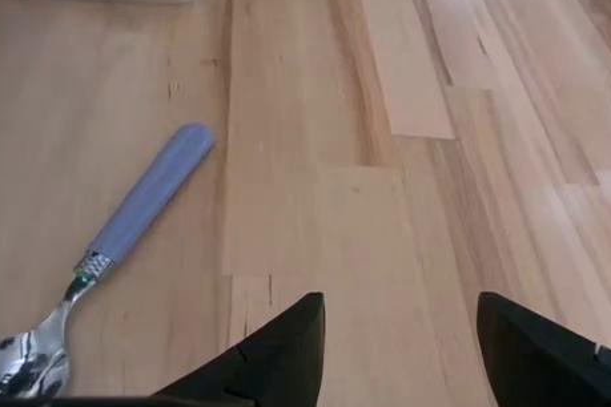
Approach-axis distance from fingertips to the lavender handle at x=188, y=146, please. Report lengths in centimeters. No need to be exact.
12 centimeters
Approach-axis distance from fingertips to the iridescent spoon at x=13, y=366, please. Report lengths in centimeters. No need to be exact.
2 centimeters
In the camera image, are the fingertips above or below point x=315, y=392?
above
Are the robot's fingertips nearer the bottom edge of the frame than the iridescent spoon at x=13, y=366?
no
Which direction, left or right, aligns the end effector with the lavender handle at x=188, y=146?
left
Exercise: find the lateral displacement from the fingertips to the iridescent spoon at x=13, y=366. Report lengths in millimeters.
129 millimeters to the left
